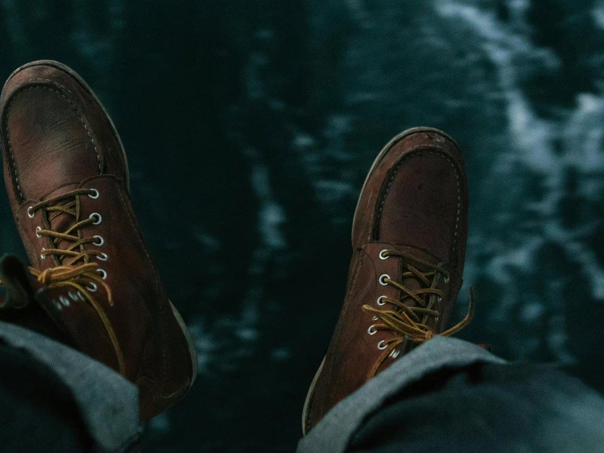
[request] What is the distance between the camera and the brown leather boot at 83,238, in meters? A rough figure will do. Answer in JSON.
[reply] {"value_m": 0.74}
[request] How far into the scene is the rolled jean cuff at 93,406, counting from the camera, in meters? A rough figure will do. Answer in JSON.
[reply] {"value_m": 0.55}
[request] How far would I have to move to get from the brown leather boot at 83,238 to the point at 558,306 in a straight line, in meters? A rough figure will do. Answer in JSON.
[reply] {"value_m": 0.39}
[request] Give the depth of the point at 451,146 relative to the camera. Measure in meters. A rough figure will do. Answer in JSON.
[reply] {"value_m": 0.79}
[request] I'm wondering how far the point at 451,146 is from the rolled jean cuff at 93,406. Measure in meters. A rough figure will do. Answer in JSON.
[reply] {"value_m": 0.37}
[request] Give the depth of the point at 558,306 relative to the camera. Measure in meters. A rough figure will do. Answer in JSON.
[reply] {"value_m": 0.80}
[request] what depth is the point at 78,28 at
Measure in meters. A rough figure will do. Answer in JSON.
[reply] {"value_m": 0.82}
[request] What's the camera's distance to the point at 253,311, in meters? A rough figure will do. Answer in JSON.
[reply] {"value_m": 0.80}
